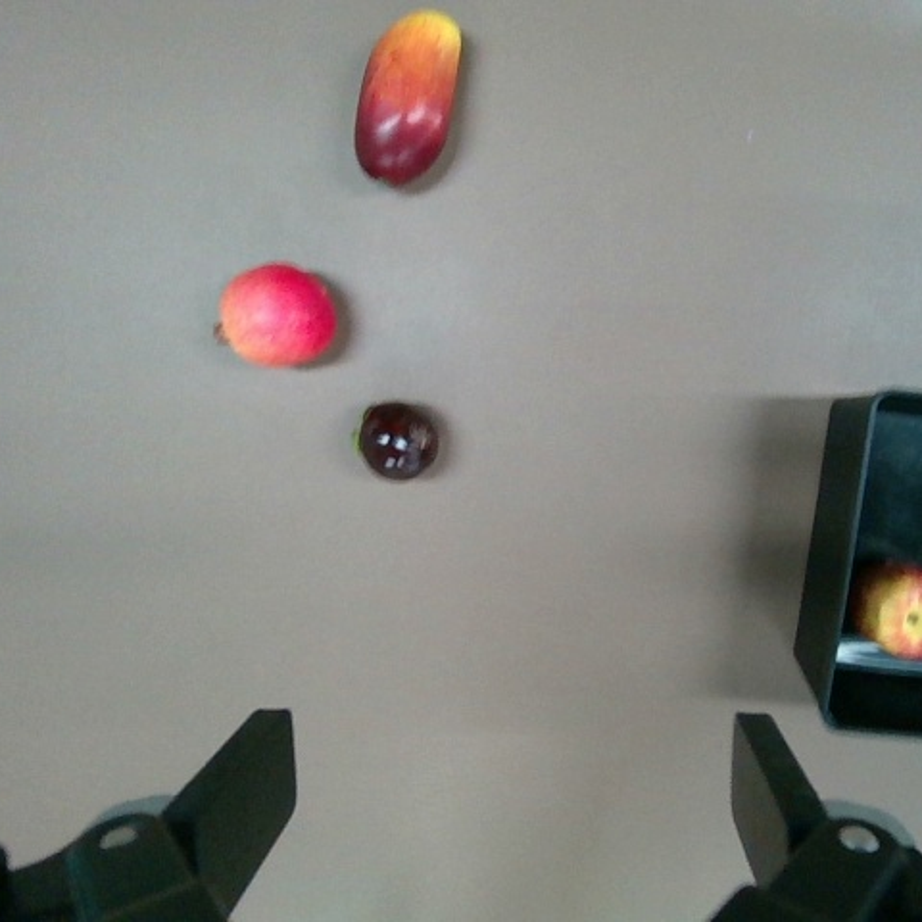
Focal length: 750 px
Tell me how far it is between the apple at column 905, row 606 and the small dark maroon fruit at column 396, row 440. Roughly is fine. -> Close to 15 inches.
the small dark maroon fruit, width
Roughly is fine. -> Around 2 inches across.
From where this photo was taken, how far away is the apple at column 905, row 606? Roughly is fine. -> It's 21 inches away.
